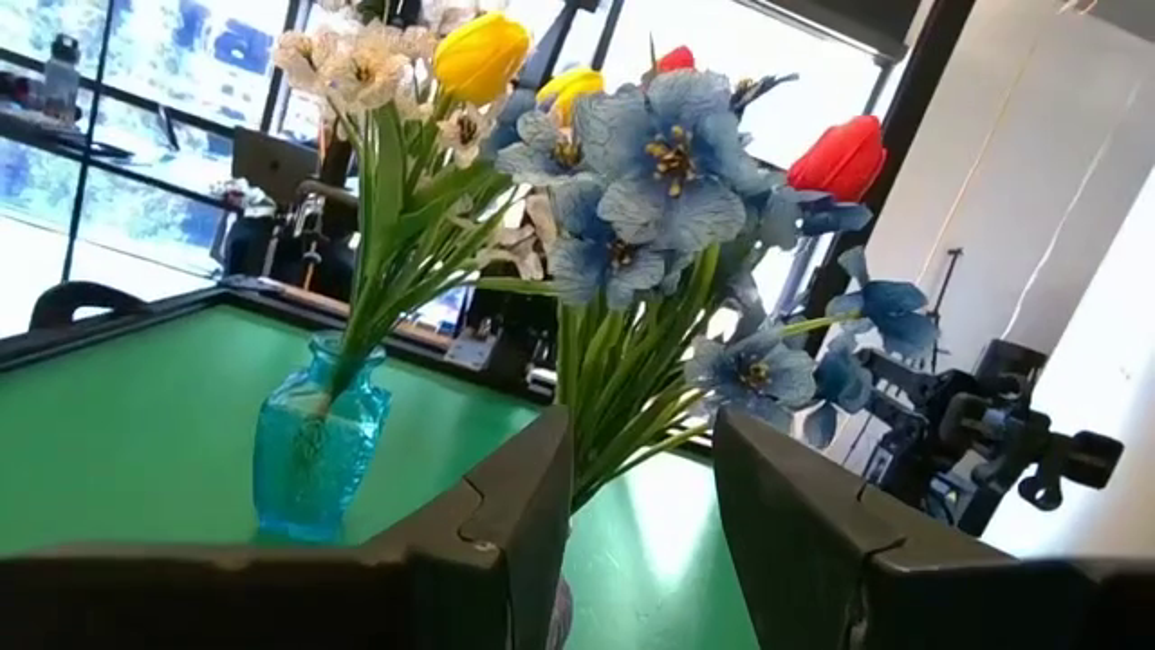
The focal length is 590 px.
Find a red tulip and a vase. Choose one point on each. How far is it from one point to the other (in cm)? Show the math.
Red tulip: at (840, 165), depth ~ 22.6 cm
Vase: at (318, 432), depth ~ 33.9 cm
Offset in the image plane ~ 28.2 cm
Depth offset = 33.9 - 22.6 = 11.3 cm
Straight-line distance = sqrt(offset in the image plane**2 + depth offset**2) = sqrt(28.2**2 + 11.3**2) = 30.4 cm
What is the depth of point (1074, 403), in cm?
268.5
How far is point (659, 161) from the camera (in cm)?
11.8
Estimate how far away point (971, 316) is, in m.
3.053
